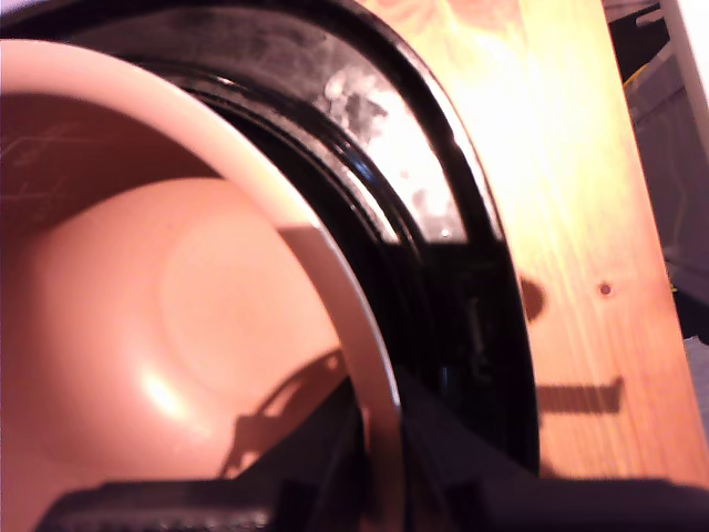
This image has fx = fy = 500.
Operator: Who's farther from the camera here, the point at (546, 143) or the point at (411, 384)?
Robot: point at (546, 143)
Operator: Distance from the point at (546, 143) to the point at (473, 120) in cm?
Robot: 4.3
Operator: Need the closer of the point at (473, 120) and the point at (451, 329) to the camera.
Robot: point at (451, 329)
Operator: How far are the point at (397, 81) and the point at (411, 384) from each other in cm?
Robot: 8.0
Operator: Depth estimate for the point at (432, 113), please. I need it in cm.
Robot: 13.4
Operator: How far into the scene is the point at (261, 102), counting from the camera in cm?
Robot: 14.2
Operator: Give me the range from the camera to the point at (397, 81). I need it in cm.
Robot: 13.7
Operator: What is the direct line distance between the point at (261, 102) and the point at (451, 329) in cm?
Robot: 8.2
